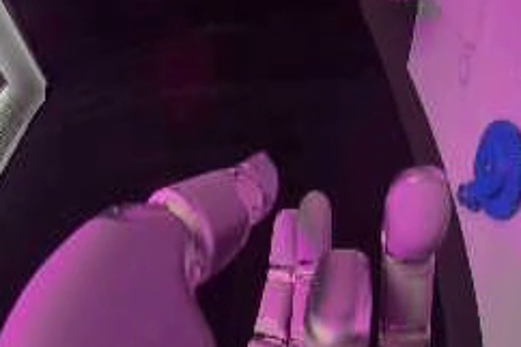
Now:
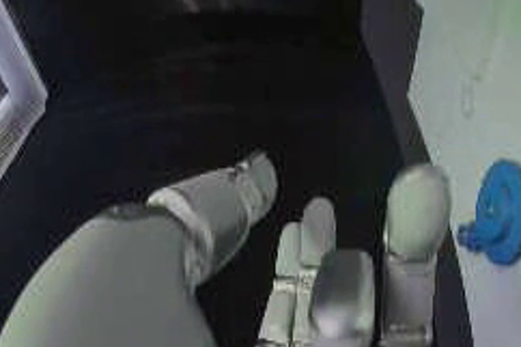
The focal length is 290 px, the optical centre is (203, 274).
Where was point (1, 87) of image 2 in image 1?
[0, 79]
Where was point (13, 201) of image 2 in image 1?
[16, 192]
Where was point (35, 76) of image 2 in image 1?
[33, 67]
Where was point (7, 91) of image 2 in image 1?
[6, 83]
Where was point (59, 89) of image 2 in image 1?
[58, 79]
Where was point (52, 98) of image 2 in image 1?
[52, 87]
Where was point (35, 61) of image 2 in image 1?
[32, 52]
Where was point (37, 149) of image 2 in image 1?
[38, 140]
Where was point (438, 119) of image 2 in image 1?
[436, 88]
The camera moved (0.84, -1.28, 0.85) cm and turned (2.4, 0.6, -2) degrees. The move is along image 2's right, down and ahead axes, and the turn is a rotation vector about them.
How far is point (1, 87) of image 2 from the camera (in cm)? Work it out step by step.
In image 1: (0, 79)
Lens distortion: too large to triangulate
Estimated depth ~ 117.4 cm
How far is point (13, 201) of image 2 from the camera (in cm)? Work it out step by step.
In image 1: (16, 192)
Lens distortion: too large to triangulate
Estimated depth ~ 110.7 cm
